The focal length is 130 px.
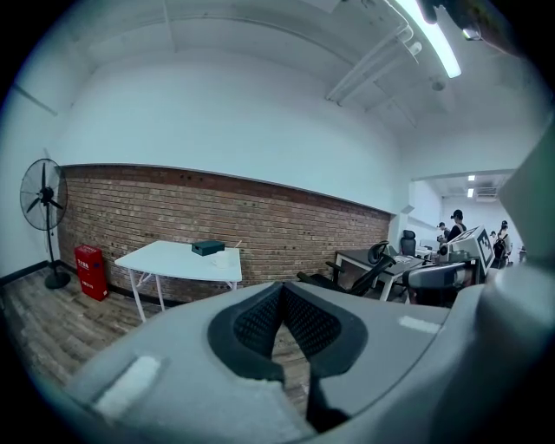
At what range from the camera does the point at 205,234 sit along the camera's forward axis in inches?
44.65

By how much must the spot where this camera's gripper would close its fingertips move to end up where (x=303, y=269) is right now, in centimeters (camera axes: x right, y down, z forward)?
(29.6, 53.7, 139.7)

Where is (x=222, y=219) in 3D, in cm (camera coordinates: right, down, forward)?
(-53.1, -0.5, 118.1)

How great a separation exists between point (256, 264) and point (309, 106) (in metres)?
1.90

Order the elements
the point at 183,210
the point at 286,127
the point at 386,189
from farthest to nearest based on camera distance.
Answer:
the point at 386,189
the point at 286,127
the point at 183,210

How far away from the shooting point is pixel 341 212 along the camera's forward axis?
1.63m

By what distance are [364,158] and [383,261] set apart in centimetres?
147.2

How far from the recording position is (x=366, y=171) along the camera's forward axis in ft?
5.17

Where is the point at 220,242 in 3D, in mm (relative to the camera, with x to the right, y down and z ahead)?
(-523, 199, 1115)

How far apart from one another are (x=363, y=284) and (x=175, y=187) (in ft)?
5.76

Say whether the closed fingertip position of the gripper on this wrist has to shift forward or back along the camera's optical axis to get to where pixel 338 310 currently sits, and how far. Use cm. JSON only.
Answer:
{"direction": "back", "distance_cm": 5.5}

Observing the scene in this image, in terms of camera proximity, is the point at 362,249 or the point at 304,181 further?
the point at 362,249

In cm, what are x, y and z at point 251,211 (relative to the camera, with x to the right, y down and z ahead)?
(-26.3, -9.1, 126.7)

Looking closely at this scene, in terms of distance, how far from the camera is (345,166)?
1.44 m

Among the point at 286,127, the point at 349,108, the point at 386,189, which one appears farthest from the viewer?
the point at 386,189

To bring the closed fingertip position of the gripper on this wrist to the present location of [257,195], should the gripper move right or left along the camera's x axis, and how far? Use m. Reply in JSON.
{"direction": "left", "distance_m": 0.221}

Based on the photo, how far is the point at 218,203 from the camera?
1.16 metres

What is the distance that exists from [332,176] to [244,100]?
4.076ft

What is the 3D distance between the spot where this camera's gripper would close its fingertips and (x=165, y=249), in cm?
118.0

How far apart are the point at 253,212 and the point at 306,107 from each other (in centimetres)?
134.9

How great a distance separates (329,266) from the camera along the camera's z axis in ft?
5.36

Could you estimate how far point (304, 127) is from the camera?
1.24 m

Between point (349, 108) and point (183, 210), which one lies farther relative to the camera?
point (349, 108)

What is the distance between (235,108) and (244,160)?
564 mm

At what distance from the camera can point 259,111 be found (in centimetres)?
107.0

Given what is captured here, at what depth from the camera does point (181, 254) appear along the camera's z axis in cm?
82.8

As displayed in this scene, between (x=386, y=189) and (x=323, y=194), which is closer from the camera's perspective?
(x=323, y=194)
